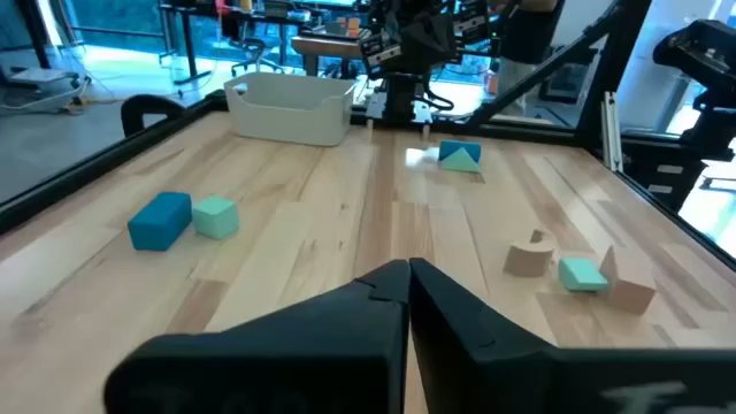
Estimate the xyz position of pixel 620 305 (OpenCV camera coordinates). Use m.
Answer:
(0.219, 0.083, 0.325)

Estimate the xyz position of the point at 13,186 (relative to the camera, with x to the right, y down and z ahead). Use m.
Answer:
(-1.891, -0.127, 1.947)

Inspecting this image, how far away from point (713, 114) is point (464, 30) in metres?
0.53

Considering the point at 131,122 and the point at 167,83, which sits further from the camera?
the point at 167,83

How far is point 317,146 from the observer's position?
23.60 inches

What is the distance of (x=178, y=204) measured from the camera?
0.36 meters

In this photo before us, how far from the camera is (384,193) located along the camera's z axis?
47.9cm

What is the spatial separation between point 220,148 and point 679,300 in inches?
23.11

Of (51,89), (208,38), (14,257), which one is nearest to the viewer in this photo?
(14,257)

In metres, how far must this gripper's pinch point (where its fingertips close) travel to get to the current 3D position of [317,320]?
0.06

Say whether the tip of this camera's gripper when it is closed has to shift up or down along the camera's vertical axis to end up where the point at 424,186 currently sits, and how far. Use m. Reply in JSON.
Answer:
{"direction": "up", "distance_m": 0.052}

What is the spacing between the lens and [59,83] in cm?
321.6

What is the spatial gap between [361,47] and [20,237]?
0.43 meters

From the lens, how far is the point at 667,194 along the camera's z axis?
0.75m

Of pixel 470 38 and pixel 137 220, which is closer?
pixel 137 220

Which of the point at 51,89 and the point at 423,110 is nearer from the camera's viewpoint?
the point at 423,110

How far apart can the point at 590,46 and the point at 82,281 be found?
2.575 feet

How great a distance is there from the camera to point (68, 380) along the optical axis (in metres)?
0.23

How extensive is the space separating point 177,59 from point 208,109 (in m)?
4.31

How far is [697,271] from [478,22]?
400 millimetres

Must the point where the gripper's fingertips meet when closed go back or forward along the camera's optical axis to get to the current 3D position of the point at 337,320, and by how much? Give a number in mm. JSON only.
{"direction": "back", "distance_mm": 52}

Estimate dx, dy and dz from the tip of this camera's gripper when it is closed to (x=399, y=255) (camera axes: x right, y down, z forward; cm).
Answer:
(1.7, 2.5, 25.9)

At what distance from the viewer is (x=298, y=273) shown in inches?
13.13

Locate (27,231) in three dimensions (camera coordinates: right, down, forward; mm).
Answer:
(-326, 20, 349)

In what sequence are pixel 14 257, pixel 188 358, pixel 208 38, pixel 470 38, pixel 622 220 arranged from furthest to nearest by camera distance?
pixel 208 38 > pixel 470 38 > pixel 622 220 > pixel 14 257 > pixel 188 358

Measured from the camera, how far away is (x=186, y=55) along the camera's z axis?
418.6cm

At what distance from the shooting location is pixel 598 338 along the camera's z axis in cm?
29.9
